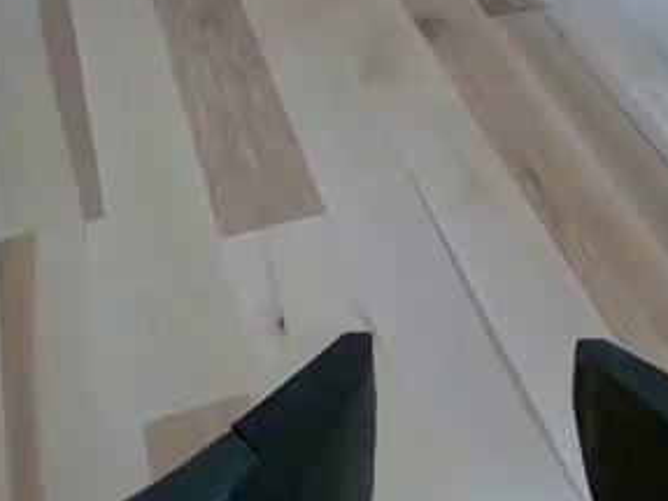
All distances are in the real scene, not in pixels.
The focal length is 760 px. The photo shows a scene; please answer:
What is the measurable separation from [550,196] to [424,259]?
70 millimetres

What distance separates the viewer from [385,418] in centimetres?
26.9

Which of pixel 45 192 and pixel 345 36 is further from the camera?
pixel 345 36

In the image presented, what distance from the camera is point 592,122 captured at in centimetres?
36.6

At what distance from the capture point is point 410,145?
35.7 centimetres

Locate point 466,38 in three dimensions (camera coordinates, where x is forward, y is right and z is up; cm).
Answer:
(41.0, 7.4, 11.7)

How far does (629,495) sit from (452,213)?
0.829 ft

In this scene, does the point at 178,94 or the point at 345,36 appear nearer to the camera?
the point at 178,94

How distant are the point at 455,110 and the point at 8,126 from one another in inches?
8.36

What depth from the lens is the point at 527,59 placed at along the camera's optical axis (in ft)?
1.311

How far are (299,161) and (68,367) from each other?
132 mm

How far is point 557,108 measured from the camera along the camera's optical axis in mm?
373

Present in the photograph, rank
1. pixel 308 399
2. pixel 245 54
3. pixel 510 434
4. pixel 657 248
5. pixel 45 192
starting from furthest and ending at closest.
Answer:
1. pixel 245 54
2. pixel 45 192
3. pixel 657 248
4. pixel 510 434
5. pixel 308 399

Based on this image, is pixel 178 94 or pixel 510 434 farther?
pixel 178 94

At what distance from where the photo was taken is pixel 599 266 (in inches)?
12.18

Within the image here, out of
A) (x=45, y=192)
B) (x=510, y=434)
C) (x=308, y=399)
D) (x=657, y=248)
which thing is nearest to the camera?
(x=308, y=399)

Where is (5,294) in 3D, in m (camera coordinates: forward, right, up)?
(0.306, -0.126, -0.017)

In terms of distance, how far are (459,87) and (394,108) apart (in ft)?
0.126

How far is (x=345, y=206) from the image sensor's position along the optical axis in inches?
13.10

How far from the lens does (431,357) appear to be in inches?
11.17

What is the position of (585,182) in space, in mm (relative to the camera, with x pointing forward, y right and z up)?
(340, 117, 31)

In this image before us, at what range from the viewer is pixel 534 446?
26.0 centimetres
